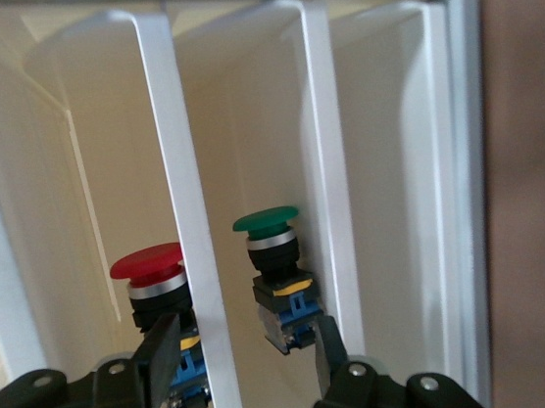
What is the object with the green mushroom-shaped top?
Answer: It is a push button switch.
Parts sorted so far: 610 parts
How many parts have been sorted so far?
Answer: 610 parts
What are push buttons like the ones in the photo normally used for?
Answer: Controlling machines or electrical equipment
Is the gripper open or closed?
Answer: The gripper is open.
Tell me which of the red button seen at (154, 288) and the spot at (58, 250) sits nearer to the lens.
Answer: red button seen at (154, 288)
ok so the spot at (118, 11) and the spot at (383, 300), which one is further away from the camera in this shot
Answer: spot at (383, 300)
